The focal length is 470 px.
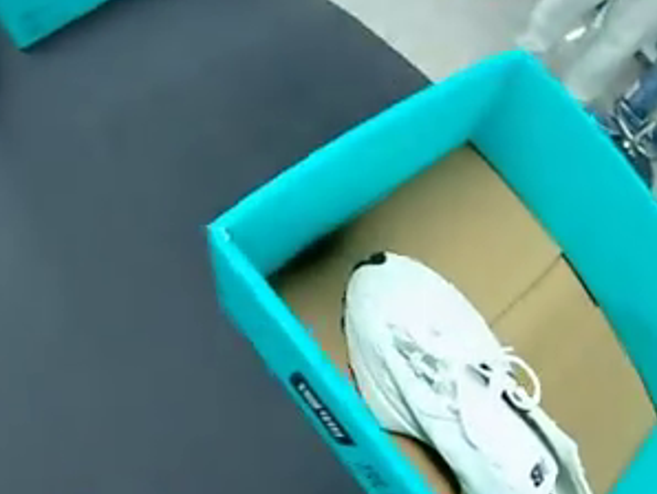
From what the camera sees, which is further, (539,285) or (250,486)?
(539,285)

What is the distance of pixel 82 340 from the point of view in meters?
0.329

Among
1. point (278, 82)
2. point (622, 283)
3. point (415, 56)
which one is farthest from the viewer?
point (415, 56)

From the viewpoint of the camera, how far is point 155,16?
0.480 meters

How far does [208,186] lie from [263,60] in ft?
0.549

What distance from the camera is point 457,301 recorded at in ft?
1.082

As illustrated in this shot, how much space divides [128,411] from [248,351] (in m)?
0.105

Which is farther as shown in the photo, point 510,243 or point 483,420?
point 510,243

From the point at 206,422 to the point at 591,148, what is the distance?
1.247ft

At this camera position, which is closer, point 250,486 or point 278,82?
point 250,486

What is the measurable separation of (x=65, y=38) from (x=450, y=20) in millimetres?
1688

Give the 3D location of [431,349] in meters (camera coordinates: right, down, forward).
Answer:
(0.066, 0.063, 0.286)

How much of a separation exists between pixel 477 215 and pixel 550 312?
0.371 feet

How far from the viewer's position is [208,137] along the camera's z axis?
1.372 feet

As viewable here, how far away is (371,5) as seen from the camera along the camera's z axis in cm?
170.4

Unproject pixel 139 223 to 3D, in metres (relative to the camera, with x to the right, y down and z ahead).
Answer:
(-0.159, -0.024, 0.375)

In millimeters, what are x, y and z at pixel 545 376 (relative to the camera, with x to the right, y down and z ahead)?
(199, 106, 376)

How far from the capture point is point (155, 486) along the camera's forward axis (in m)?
0.296

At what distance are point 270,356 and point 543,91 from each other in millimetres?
305

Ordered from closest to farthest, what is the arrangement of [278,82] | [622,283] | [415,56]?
[622,283]
[278,82]
[415,56]

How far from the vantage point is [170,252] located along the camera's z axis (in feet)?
1.212

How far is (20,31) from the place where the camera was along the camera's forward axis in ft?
1.381

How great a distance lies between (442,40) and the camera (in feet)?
5.525
